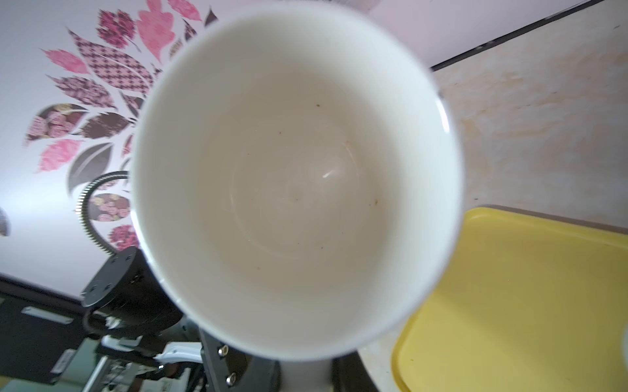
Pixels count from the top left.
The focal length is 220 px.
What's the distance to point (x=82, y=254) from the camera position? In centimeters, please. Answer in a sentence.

Point (x=82, y=254) sits 58 centimeters from the camera.

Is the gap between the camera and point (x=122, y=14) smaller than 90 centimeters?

Yes

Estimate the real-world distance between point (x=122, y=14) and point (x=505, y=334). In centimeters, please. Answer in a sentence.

Taking depth into account, point (x=122, y=14) and point (x=505, y=334) are 93 centimeters apart.

